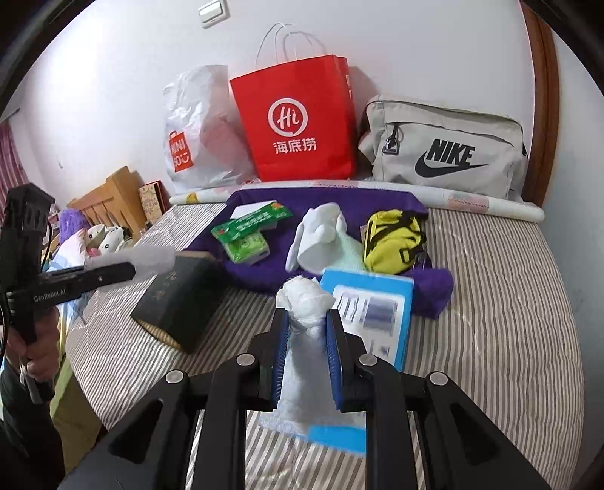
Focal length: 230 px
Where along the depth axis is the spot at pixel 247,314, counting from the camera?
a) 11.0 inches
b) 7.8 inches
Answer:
a) 11.0 inches
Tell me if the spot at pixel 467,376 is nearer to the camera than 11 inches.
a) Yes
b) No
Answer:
a) Yes
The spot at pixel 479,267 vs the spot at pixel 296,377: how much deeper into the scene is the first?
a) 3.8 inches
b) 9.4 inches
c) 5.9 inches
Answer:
c) 5.9 inches
